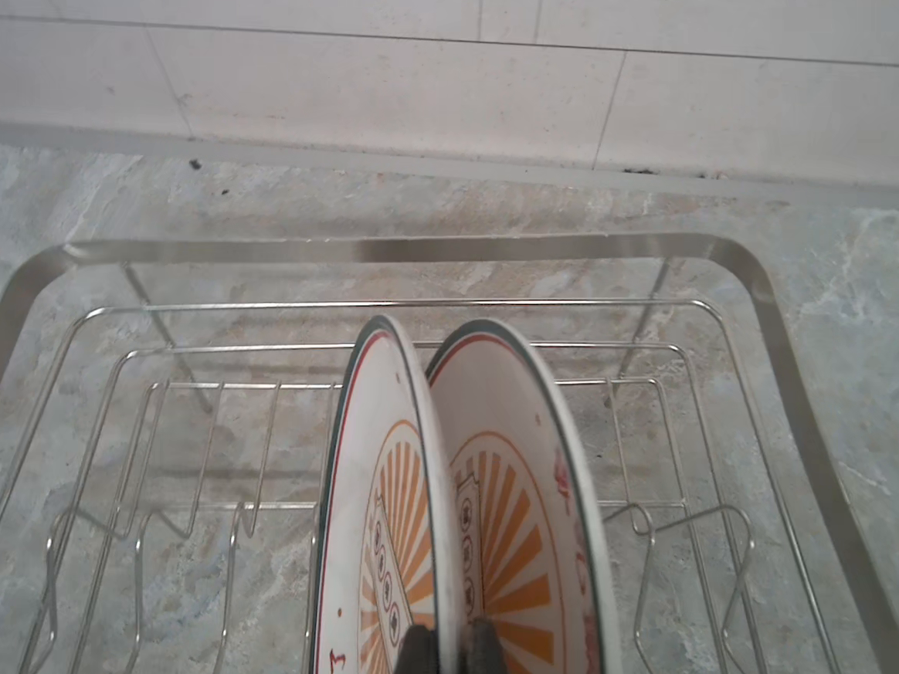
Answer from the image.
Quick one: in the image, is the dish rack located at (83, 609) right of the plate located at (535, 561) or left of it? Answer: left
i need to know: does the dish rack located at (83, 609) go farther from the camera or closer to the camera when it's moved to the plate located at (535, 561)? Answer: closer
